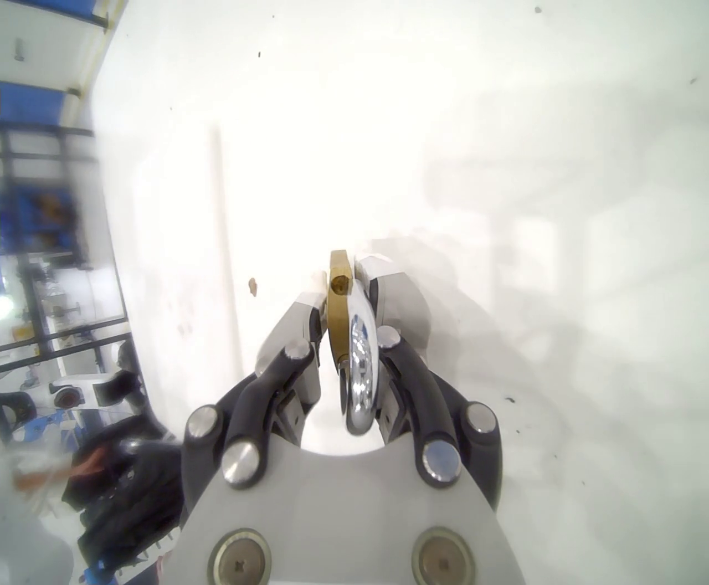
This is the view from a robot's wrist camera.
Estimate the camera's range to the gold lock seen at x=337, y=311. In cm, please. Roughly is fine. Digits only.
10
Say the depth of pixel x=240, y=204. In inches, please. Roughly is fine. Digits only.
8
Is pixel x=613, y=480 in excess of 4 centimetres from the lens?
Yep.
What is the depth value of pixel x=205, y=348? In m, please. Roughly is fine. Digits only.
0.27
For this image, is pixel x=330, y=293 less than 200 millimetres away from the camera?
Yep.
